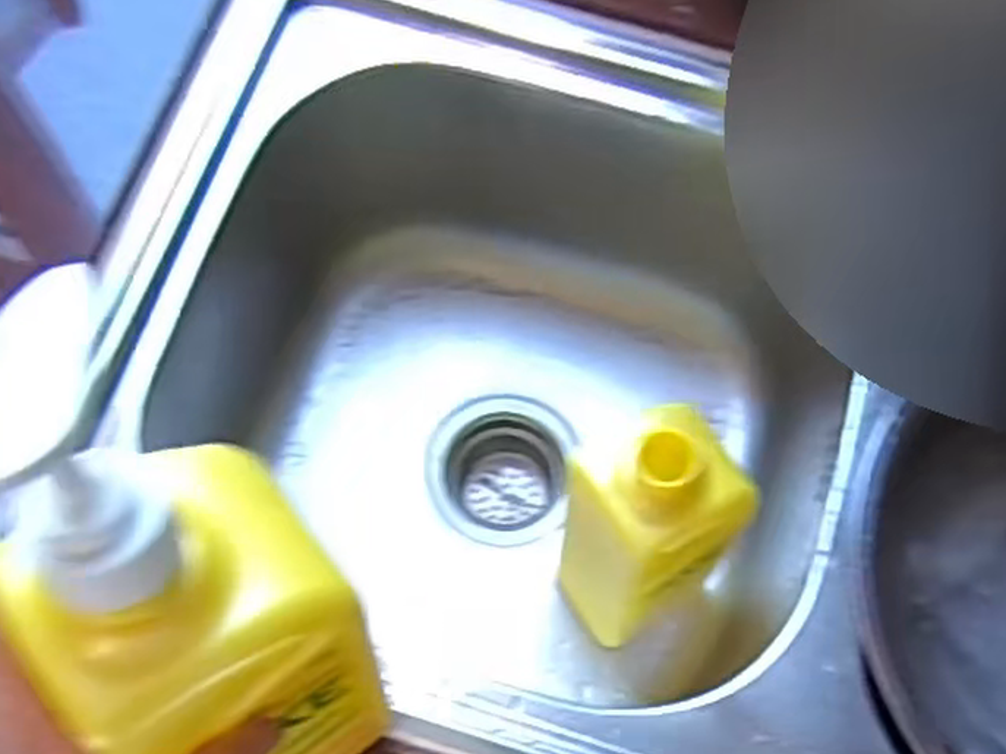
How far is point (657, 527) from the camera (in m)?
0.565
